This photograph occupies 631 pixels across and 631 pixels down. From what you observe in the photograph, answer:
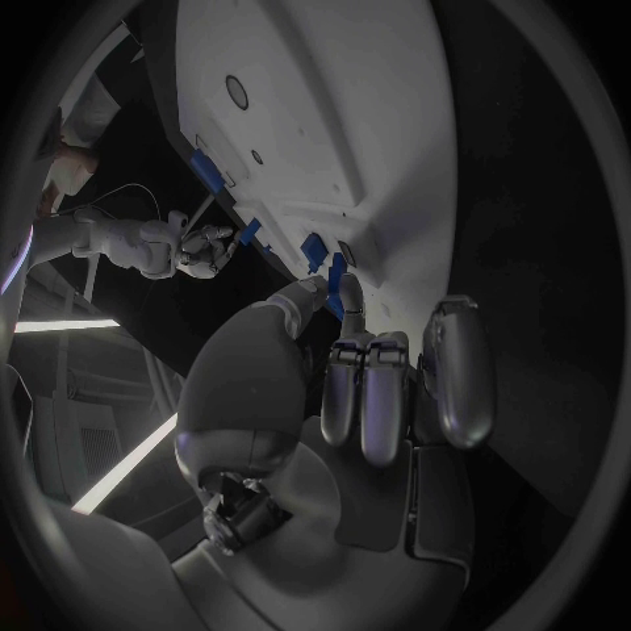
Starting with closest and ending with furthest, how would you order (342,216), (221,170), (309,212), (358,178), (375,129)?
(375,129) → (358,178) → (342,216) → (309,212) → (221,170)

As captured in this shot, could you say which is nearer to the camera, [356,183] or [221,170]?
[356,183]

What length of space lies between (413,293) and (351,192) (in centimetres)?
8.1

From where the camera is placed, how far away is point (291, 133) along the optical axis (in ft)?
0.256

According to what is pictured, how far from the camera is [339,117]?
63 millimetres

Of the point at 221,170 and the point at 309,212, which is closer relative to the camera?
the point at 309,212

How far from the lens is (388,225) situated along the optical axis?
9.8cm

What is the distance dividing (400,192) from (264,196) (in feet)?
0.590

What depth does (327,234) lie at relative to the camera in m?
0.142

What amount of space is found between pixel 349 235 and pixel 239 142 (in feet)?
0.391

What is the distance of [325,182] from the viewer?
0.093 meters

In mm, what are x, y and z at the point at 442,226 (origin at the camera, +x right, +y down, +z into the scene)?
(60, -35, 70)

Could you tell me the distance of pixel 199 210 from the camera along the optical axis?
0.924 meters

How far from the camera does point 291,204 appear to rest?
0.166m

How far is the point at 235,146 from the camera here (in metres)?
0.143

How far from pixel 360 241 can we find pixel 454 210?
2.49 inches

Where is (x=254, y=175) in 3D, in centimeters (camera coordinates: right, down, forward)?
(-7.4, -13.0, 17.3)

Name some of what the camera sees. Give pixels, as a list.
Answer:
- small blue peg [337,285]
